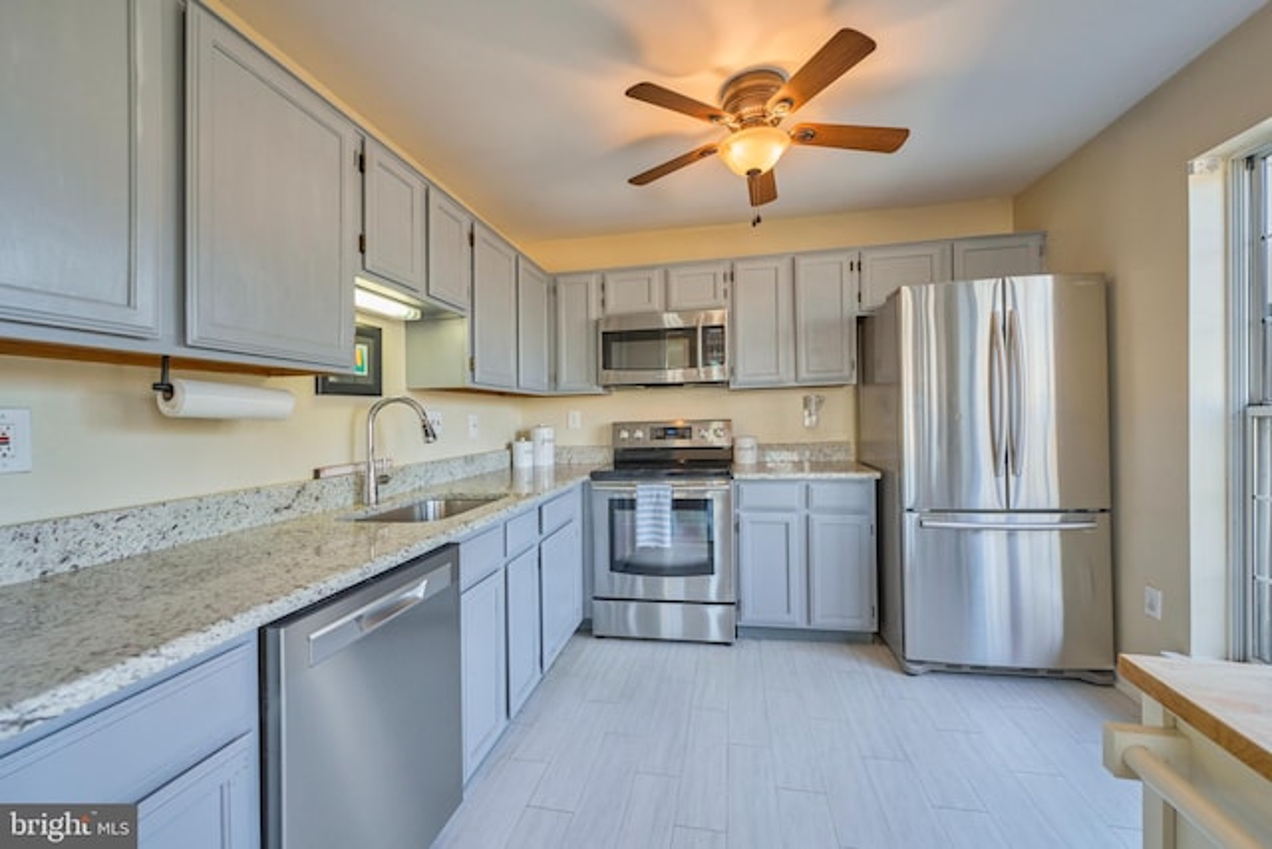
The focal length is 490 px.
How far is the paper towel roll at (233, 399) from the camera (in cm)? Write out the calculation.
Edge pixels: (155, 397), (295, 403)
Actual span ≈ 36.1 cm
Span in pixels = √((295 − 155)² + (403 − 397)²) = 140 px
Distance from the camera = focal length × actual span / span in pixels = 490 × 36.1 / 140 = 126.3 cm
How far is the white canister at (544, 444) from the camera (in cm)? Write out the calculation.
Edge pixels: (542, 426), (543, 467)
Actual span ≈ 28.3 cm
Span in pixels = √((543 − 542)² + (467 − 426)²) = 41 px
Distance from the camera = focal length × actual span / span in pixels = 490 × 28.3 / 41 = 338.2 cm
